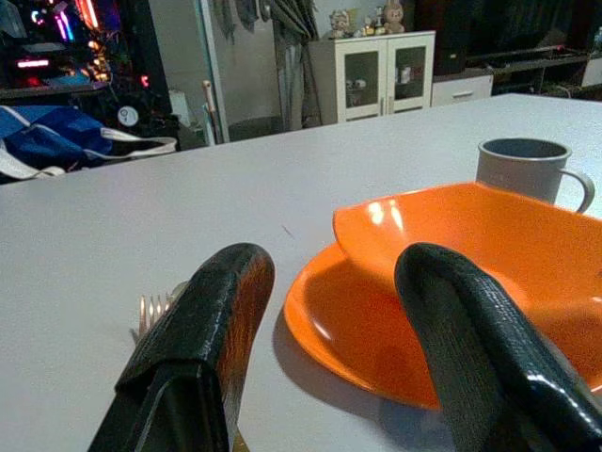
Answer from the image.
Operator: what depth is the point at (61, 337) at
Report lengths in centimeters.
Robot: 28.3 cm
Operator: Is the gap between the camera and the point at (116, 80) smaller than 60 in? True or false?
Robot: True
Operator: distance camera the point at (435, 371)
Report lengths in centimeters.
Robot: 8.6 cm
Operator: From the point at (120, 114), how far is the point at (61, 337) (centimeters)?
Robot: 77.2 cm
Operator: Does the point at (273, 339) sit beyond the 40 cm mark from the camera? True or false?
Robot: False
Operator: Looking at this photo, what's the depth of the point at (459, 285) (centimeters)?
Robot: 7.3 cm
